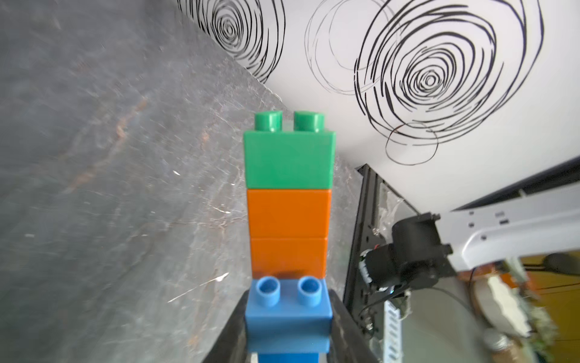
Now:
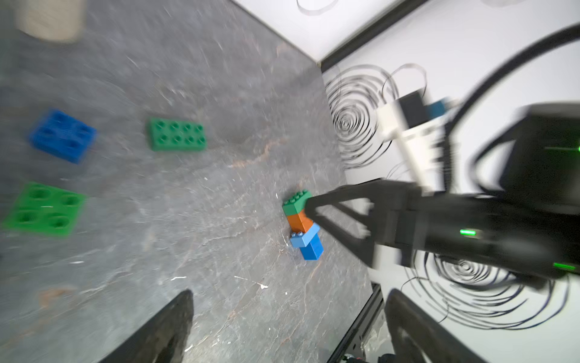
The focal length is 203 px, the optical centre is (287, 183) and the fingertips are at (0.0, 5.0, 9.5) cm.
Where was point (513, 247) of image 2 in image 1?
out of view
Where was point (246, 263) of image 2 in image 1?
[178, 275]
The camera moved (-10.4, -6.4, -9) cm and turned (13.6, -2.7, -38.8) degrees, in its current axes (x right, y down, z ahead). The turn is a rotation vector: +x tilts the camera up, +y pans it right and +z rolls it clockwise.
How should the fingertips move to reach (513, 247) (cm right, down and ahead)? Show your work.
Same point in image 1: out of view, so can't triangulate
Estimated depth ≈ 15.5 cm
Right of the camera ≈ 17.3 cm
Down from the camera ≈ 4.5 cm
Offset = (right, down, depth) - fingertips = (17.3, 4.5, 15.5) - (0.0, 5.0, 9.5) = (17.3, -0.5, 6.0) cm
Would closing now pinch that exact spot? no
